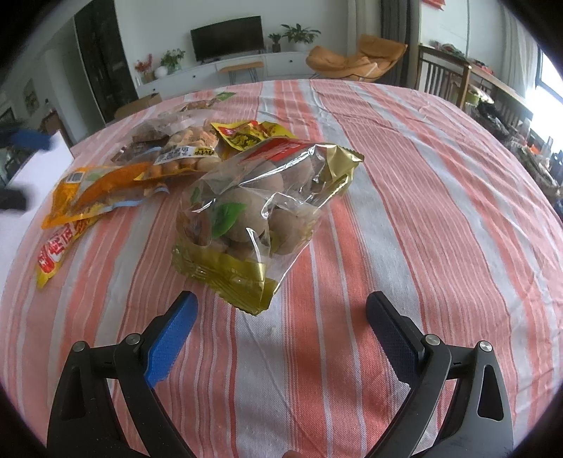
striped tablecloth in view - true
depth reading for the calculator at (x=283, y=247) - no calculator visible
